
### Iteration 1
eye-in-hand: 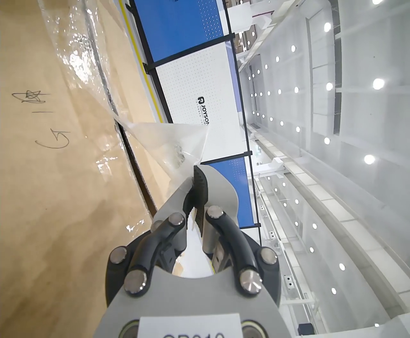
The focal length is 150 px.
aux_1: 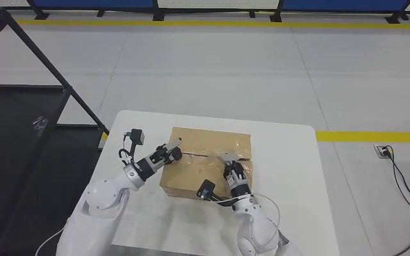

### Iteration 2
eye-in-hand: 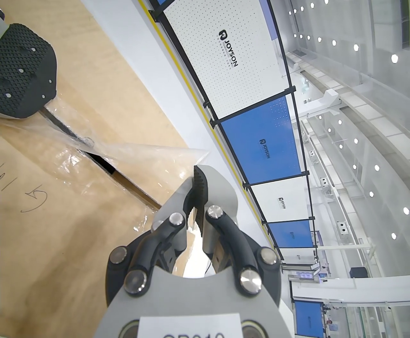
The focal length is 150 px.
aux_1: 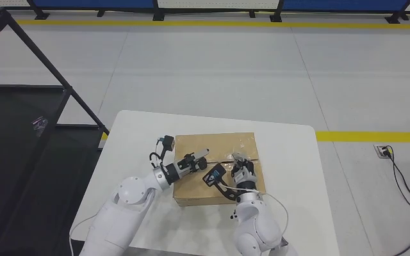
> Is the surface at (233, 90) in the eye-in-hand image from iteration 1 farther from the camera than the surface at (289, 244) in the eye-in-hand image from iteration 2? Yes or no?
no
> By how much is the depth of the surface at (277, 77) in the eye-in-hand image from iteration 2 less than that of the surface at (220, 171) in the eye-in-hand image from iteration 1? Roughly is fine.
0.7 meters
